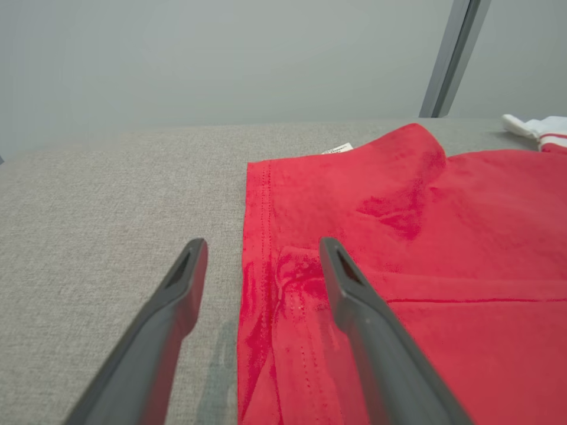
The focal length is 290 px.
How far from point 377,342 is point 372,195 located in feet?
0.400

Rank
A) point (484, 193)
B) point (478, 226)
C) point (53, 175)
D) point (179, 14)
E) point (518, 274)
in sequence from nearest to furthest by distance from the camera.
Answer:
point (518, 274)
point (478, 226)
point (484, 193)
point (53, 175)
point (179, 14)

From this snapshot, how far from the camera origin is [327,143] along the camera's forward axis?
0.282 meters

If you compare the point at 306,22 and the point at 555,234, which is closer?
the point at 555,234

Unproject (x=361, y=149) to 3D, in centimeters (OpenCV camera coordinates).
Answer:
(5.8, -4.8, 22.1)

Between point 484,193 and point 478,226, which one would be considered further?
point 484,193

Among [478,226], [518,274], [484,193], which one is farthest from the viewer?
[484,193]

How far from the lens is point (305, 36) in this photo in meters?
0.512

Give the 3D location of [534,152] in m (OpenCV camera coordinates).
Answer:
(0.200, -0.048, 0.234)

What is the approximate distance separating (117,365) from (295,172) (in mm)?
174

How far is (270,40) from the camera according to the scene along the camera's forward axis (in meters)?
0.514

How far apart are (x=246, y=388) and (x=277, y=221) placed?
0.097 m

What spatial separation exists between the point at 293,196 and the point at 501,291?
125 mm

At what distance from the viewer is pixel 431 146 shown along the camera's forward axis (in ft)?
0.669

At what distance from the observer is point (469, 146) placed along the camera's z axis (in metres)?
0.269

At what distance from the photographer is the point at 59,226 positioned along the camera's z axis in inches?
7.84

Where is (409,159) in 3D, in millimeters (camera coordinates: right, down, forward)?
(84, -35, 198)

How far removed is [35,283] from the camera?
0.531 feet

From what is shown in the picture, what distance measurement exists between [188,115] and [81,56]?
0.695 feet

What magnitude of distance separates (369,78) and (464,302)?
52.6cm

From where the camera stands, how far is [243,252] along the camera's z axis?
171 mm

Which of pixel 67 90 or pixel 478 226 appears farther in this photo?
pixel 67 90

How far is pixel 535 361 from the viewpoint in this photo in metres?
0.115
